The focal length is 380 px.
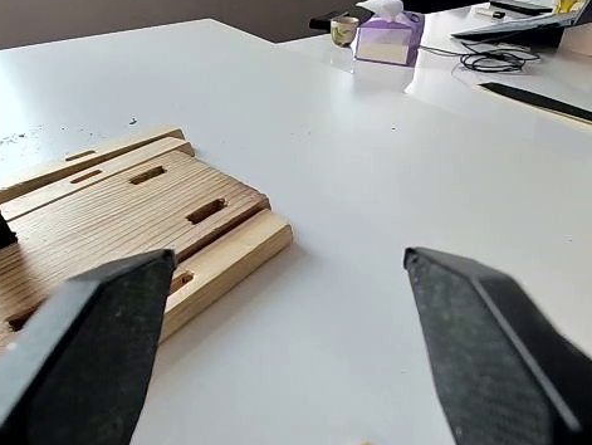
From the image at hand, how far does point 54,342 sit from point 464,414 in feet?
0.243

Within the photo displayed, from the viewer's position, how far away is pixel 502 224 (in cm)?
33.5

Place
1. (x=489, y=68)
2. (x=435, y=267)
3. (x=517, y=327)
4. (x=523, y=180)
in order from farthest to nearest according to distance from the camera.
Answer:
(x=489, y=68), (x=523, y=180), (x=435, y=267), (x=517, y=327)

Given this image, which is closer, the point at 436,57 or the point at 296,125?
the point at 296,125

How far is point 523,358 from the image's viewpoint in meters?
0.057

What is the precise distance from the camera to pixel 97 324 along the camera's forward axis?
6.9 centimetres

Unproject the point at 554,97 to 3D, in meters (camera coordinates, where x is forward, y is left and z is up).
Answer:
(0.571, -0.386, 0.186)

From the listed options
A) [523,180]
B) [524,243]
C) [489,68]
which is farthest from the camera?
[489,68]

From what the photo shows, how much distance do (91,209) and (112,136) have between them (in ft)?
0.602

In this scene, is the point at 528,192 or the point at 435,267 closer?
the point at 435,267

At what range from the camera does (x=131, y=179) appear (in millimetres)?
356

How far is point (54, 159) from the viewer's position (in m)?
0.427

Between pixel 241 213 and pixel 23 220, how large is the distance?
17.3 centimetres

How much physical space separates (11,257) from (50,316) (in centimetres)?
26.1

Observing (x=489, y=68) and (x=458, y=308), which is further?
(x=489, y=68)

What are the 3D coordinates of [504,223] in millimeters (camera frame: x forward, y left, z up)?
(336, -185, -1)

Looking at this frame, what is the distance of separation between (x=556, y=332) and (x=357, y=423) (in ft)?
0.541

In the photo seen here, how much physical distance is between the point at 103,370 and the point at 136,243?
9.03 inches

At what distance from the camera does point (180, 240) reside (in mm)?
284

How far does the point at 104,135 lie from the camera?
471mm

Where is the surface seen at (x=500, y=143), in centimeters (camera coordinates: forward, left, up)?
(45.5, -24.4, 9.3)

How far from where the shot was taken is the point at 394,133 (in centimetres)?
47.5

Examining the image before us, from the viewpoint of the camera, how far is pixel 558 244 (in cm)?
31.4
